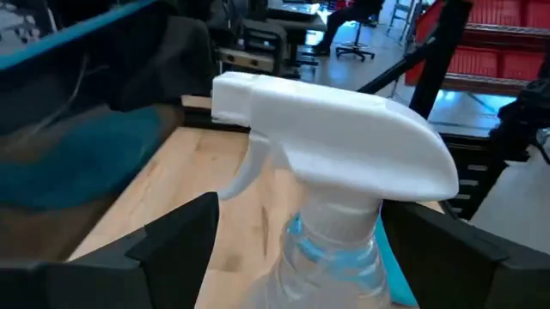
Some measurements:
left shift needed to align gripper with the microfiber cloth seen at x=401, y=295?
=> No
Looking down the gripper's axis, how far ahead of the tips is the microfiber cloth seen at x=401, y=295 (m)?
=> 0.154 m
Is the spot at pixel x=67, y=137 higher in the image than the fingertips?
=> Yes
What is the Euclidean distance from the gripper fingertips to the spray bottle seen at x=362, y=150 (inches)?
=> 1.3 in
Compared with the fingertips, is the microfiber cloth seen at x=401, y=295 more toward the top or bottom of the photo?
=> Bottom
